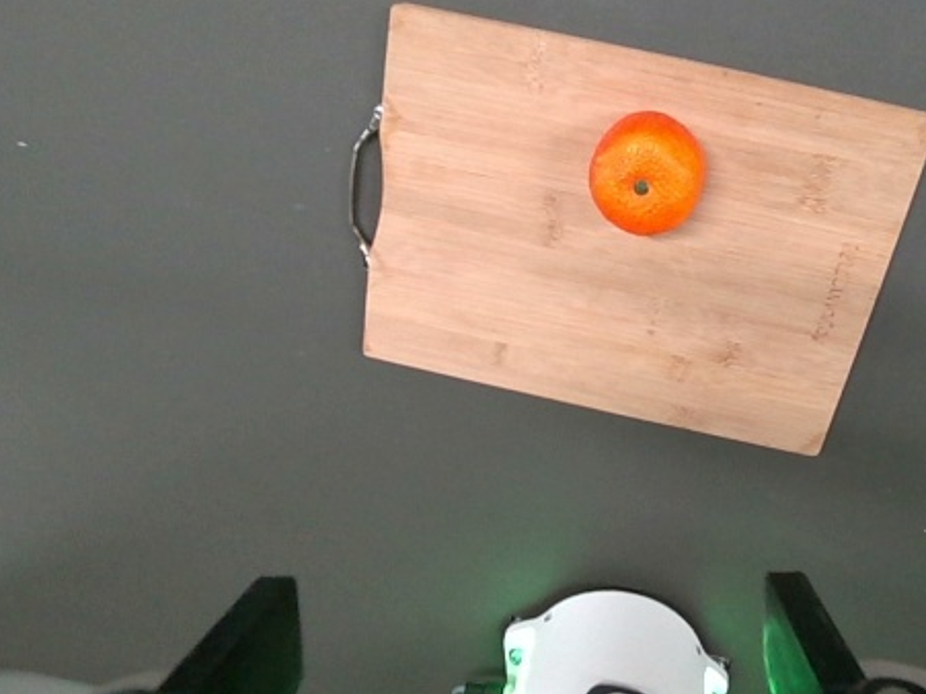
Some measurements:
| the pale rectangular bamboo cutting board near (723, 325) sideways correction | Right by 4 inches. |
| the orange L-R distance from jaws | Right by 2 inches. |
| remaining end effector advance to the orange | 11 inches. |
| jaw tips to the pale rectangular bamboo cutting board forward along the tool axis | 14 inches. |
